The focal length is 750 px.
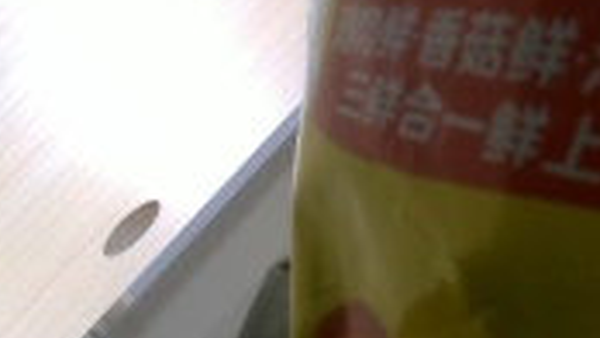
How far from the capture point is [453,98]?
6.0 centimetres

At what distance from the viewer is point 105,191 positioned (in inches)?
19.16

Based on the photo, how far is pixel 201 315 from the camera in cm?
246.2

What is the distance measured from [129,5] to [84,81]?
4.4cm

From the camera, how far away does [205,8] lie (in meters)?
0.42

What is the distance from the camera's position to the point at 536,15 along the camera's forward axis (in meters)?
0.06

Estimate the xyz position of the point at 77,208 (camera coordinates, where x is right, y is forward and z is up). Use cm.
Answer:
(-13.3, 47.7, -2.6)

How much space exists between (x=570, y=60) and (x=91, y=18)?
1.040ft

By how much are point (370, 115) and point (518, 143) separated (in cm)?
1.6

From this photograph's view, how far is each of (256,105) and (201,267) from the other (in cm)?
194.9

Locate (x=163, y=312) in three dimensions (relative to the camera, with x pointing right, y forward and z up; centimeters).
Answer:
(-42.5, 241.9, -45.8)

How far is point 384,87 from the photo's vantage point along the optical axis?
6.6 centimetres

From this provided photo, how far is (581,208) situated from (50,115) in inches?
13.81

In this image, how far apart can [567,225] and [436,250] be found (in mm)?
11

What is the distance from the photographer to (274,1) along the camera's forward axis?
0.48 m

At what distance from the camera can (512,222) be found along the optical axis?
0.06 m

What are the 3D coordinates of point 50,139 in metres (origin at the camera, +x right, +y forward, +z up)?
(-0.121, 0.391, 0.013)

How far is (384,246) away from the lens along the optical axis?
0.07m
